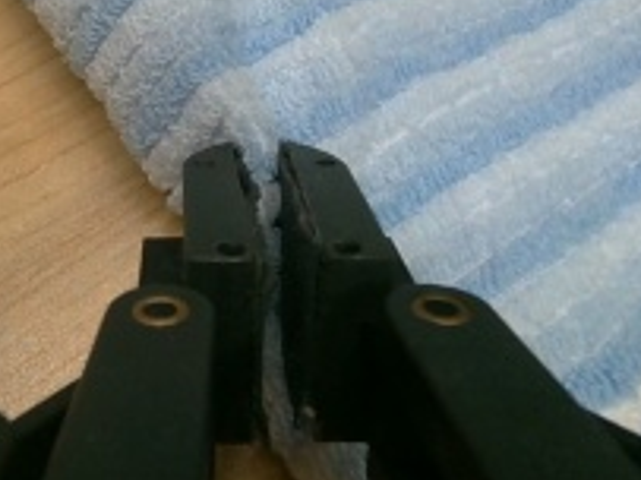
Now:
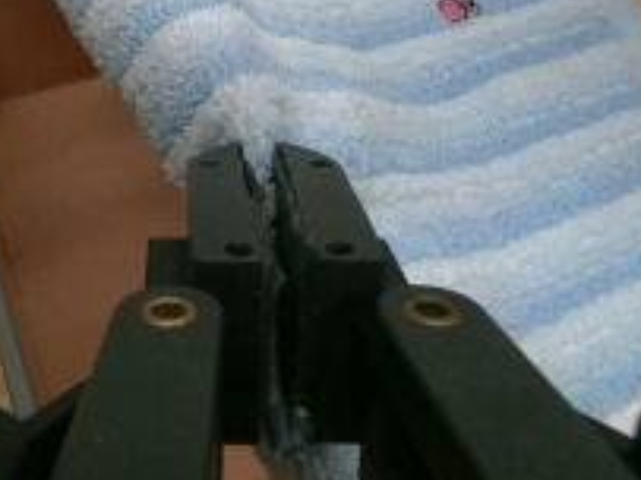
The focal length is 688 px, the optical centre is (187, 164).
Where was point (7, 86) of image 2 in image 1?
out of view
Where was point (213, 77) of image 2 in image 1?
moved
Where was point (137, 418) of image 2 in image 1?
on the gripper
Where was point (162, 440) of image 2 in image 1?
on the gripper
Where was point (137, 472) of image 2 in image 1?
on the gripper
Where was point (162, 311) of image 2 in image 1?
on the gripper
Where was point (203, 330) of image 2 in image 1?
on the gripper
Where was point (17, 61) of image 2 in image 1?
out of view
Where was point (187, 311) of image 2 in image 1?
on the gripper
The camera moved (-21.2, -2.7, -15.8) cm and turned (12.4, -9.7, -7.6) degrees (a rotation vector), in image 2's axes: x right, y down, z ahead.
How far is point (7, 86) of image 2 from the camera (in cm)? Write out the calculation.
Match in image 1: out of view, so can't triangulate
Estimated depth ≈ 31.2 cm
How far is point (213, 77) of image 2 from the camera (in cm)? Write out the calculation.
Match in image 1: it moved, so can't triangulate
Estimated depth ≈ 11.9 cm
